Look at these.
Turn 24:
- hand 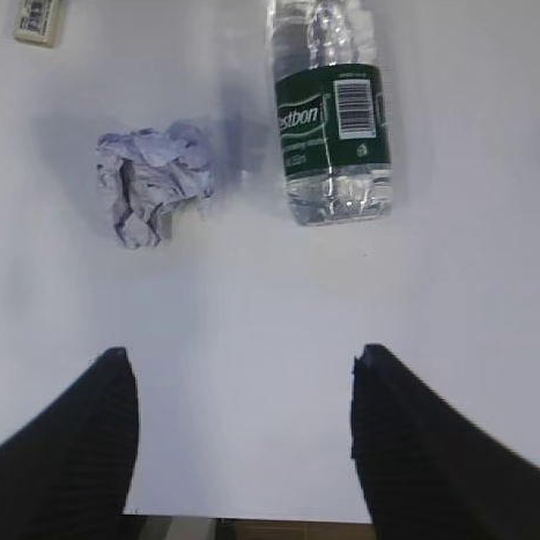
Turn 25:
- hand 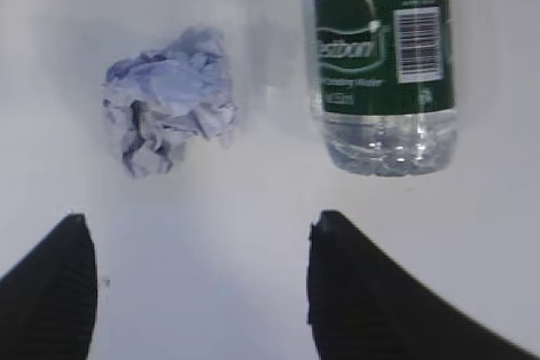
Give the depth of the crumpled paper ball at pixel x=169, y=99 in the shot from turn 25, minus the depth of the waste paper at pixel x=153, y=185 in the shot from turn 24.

-6.6 cm

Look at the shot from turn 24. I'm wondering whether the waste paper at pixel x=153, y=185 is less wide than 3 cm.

Nope

